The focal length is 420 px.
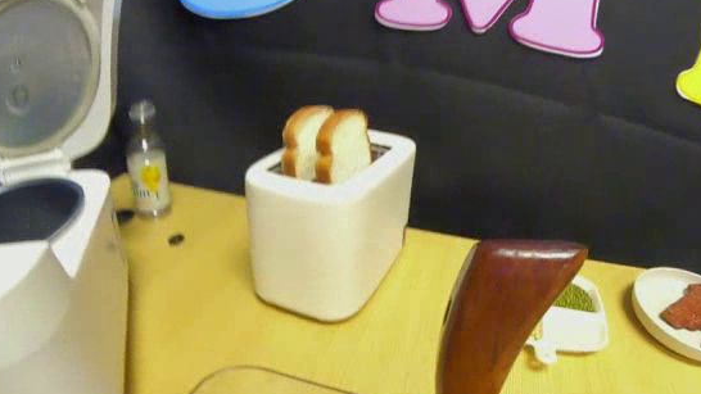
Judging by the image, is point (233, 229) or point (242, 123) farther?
point (242, 123)

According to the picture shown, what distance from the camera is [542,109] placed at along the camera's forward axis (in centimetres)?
57.4

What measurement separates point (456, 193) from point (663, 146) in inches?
14.64

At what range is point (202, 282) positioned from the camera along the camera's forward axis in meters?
0.46

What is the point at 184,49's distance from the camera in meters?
0.67

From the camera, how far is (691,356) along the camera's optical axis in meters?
0.30

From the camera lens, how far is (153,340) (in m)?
0.36

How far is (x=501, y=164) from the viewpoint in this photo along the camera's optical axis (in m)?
0.63

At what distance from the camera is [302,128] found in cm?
37.8

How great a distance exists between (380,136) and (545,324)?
31.3 centimetres

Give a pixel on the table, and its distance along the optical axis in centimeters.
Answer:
(204, 307), 41.5 centimeters

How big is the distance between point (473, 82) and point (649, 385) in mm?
523

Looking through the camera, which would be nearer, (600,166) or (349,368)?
(349,368)

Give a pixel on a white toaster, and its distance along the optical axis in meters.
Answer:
(329, 231), 0.361 meters

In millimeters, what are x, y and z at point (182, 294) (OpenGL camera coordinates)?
(-199, -118, -434)

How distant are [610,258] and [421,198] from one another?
1.244 feet

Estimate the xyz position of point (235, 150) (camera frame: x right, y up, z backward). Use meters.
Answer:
(-0.216, 0.097, -0.741)

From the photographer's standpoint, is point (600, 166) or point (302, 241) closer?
point (302, 241)

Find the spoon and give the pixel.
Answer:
(489, 334)

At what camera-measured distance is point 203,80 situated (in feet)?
2.30
